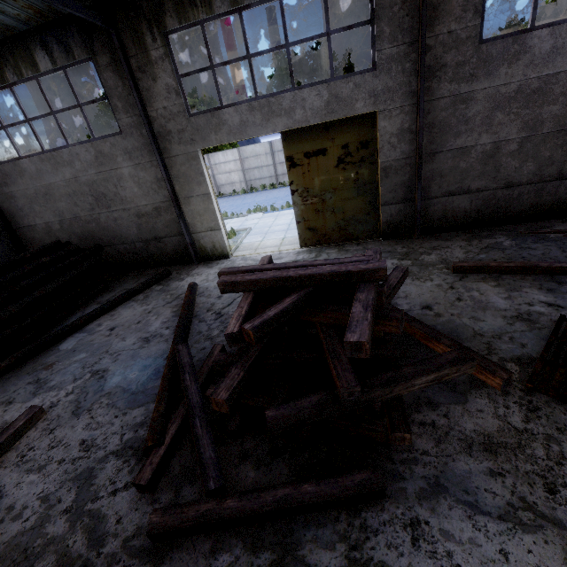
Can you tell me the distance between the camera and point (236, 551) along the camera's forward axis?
3002mm

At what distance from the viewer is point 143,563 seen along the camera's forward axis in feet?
10.0

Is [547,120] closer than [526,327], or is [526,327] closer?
[526,327]

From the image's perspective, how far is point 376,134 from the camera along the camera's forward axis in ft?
27.5

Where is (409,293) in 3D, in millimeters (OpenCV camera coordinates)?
(2936, 237, 6594)

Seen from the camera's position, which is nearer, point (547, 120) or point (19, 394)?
point (19, 394)

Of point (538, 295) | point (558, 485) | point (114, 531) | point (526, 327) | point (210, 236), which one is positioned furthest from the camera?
point (210, 236)

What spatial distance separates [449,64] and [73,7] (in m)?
9.22

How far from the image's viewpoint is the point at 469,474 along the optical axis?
321 centimetres

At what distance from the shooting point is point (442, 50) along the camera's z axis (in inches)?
281

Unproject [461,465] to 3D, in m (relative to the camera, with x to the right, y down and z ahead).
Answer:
(2.07, 2.12, 3.31)

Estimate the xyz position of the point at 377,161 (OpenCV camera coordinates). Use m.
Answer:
(2.92, -3.77, 8.77)

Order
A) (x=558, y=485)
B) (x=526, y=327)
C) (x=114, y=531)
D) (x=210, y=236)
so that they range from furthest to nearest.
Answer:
(x=210, y=236) → (x=526, y=327) → (x=114, y=531) → (x=558, y=485)

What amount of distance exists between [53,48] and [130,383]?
10.2 meters

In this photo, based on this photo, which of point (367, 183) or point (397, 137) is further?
point (367, 183)

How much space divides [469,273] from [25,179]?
598 inches

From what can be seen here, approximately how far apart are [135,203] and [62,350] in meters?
5.65

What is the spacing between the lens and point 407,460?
136 inches

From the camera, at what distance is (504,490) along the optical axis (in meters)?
3.03

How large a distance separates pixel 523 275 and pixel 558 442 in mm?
4240

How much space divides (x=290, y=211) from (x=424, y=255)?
9.63 meters

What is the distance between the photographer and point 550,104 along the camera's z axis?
733cm

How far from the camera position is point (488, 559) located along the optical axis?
2602 mm
